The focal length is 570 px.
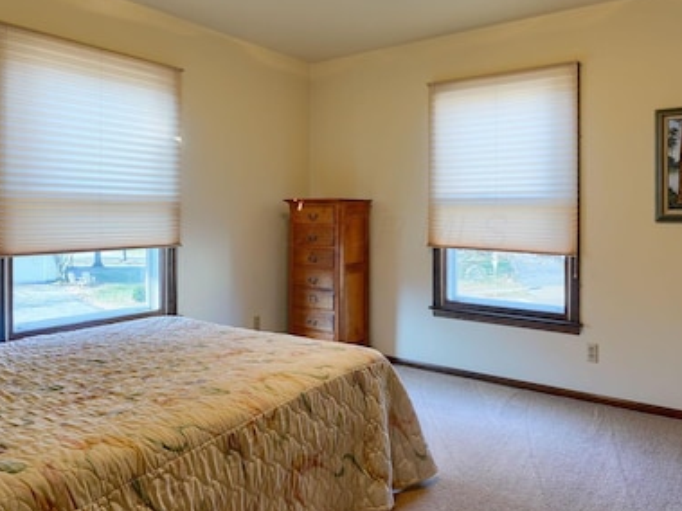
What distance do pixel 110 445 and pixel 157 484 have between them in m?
0.17

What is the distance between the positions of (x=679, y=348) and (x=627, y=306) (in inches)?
14.3

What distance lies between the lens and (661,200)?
10.3 ft

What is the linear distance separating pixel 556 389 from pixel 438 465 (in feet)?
4.30

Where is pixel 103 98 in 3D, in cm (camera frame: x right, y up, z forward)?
(-139, 94, 346)

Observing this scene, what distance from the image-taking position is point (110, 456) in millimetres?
1562

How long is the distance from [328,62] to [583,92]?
7.20 ft

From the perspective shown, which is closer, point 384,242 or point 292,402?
point 292,402

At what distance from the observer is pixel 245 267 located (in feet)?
14.5

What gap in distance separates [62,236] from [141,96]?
3.29 feet

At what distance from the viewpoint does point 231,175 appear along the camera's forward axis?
427 cm

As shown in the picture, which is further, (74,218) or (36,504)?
(74,218)

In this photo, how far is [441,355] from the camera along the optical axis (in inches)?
166

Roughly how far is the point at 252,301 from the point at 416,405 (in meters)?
1.60

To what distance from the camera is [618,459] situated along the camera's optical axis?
2718 millimetres

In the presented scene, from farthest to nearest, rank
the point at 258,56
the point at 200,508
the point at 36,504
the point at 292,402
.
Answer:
the point at 258,56, the point at 292,402, the point at 200,508, the point at 36,504

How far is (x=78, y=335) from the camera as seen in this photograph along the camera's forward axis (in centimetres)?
292

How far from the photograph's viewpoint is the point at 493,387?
3.85 meters

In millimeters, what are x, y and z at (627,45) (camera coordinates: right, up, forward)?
(1742, 1276, 3238)

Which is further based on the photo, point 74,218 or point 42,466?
point 74,218

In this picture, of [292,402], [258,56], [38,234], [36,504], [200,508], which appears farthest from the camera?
[258,56]

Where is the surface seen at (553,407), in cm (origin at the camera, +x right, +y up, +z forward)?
(132, -94, 345)

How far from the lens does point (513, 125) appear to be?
3.70m
